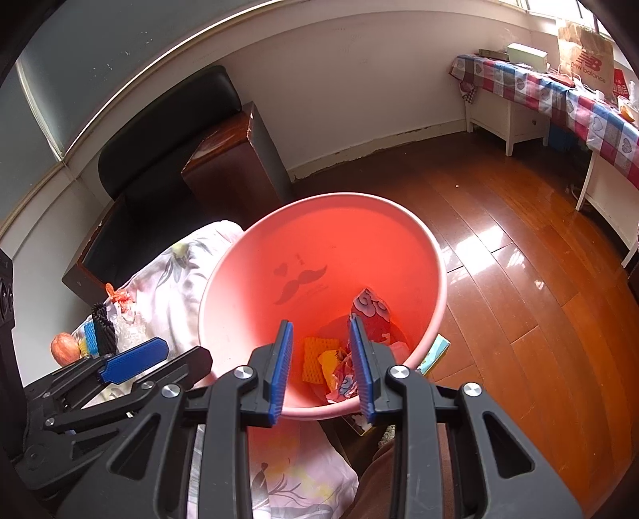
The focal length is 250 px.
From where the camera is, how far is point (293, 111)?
105.9 cm

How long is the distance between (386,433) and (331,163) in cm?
129.4

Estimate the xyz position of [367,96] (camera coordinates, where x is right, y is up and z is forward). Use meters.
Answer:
(0.244, 0.867, 1.055)

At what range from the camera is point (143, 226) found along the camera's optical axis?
87.6 cm

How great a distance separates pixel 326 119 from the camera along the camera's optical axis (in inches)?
44.38

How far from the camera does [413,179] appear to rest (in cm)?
105.1

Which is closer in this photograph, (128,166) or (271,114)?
(128,166)

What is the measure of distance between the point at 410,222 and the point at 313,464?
0.990ft

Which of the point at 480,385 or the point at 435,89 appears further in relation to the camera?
the point at 435,89

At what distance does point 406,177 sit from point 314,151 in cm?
52.3

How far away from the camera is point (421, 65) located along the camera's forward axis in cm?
92.0

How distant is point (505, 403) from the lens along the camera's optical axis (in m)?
0.41

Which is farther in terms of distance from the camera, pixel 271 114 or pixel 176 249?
pixel 271 114

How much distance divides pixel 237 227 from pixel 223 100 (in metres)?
0.72

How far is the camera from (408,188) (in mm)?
1024

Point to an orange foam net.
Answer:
[316,355]

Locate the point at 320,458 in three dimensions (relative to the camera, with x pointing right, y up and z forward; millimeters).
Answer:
(1, -262, 252)

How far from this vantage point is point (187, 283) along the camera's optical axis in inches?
11.91
